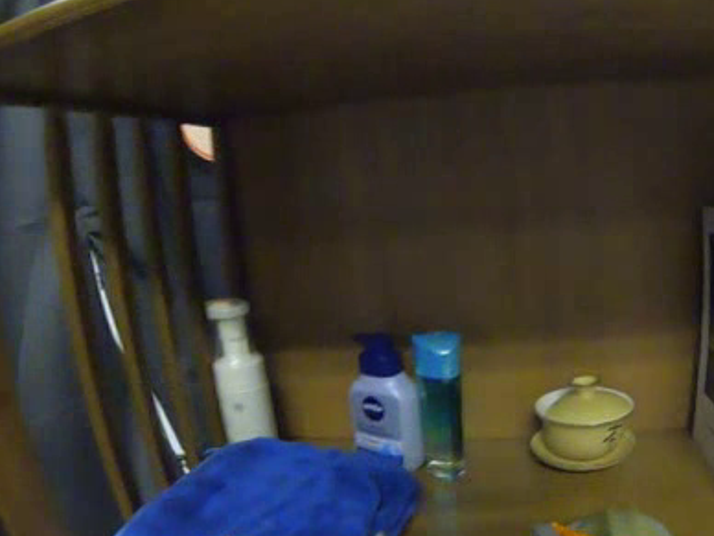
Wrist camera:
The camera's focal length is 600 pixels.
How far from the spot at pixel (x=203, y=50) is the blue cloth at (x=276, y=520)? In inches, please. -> ~13.0 in.
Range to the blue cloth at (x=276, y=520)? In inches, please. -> ~13.8 in.
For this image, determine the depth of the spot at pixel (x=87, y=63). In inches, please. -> ~11.7 in.
